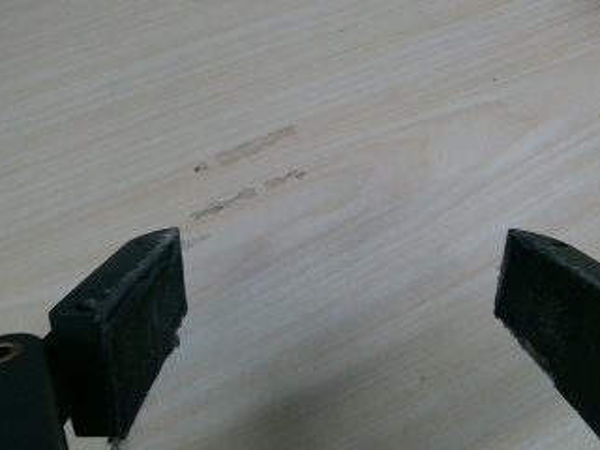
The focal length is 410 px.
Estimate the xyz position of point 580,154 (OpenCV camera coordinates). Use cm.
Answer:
(12.4, -3.1, 17.6)

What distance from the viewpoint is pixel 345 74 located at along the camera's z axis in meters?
0.212

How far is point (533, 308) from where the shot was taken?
8.7 cm

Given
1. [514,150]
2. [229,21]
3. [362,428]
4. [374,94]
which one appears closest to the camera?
[362,428]

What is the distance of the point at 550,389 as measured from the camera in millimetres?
132

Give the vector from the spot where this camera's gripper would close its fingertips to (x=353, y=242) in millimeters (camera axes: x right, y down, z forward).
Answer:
(10, 0, 50)

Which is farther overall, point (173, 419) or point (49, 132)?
point (49, 132)

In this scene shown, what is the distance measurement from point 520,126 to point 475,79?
0.035 metres

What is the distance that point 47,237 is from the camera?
17.5cm

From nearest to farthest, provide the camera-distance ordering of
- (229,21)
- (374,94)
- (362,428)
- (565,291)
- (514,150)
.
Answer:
(565,291)
(362,428)
(514,150)
(374,94)
(229,21)

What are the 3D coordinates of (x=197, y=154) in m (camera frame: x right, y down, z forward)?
(-0.048, -0.033, 0.192)

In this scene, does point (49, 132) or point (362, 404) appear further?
point (49, 132)

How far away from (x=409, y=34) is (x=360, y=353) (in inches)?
6.94

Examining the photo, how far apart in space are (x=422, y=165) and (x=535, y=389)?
9.6cm

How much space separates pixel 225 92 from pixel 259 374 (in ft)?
0.464

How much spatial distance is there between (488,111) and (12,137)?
0.236m

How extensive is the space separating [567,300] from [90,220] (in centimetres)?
17.5

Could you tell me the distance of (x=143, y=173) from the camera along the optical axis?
189 millimetres

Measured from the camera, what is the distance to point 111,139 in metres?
0.201

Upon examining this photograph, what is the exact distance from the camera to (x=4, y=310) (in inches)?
6.27

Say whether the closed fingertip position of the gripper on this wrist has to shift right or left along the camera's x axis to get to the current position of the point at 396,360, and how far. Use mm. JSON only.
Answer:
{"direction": "right", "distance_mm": 22}

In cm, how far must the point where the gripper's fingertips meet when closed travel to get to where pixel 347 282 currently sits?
4.5

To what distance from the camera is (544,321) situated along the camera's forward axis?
84 mm

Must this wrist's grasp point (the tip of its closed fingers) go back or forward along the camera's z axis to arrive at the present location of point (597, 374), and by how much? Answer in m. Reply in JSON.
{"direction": "back", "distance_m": 0.042}

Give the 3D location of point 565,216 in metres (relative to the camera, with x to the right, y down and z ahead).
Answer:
(0.107, -0.003, 0.162)

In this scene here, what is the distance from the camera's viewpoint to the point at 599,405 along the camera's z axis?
0.235 feet

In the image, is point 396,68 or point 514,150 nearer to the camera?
point 514,150
